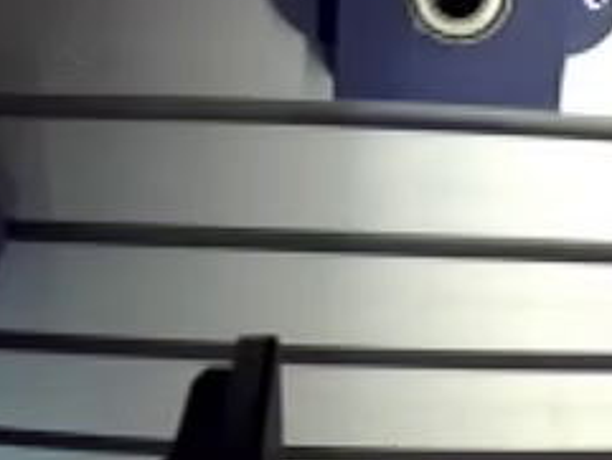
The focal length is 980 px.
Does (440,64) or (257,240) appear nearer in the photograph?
(440,64)

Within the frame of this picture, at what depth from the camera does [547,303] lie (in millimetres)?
372

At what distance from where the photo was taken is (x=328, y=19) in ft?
1.011

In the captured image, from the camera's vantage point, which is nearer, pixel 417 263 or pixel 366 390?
pixel 417 263

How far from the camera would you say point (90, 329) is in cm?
38.0

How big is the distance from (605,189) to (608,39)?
0.058m

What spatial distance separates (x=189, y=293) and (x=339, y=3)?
0.132 m

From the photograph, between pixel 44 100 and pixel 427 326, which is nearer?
pixel 44 100

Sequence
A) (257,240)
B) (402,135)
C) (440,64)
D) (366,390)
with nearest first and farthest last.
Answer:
1. (440,64)
2. (402,135)
3. (257,240)
4. (366,390)

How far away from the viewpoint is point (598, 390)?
389 mm

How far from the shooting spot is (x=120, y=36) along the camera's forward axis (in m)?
0.330

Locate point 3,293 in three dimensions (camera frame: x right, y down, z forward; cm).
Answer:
(-12.0, 2.5, 37.4)

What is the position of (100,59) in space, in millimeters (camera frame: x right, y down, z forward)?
(-72, -60, 334)

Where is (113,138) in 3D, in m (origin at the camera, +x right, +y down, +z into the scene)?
(-0.069, -0.033, 0.346)

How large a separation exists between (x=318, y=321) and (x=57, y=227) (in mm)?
107

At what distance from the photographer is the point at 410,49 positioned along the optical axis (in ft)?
1.000

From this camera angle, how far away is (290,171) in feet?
1.149

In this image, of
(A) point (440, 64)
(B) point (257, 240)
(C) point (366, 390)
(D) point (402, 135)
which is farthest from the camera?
(C) point (366, 390)

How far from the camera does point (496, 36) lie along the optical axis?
0.303m

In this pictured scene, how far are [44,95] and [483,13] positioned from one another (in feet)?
0.517

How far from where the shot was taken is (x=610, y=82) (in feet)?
1.088

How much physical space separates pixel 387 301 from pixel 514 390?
2.67 inches

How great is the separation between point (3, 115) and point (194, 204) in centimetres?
7.8
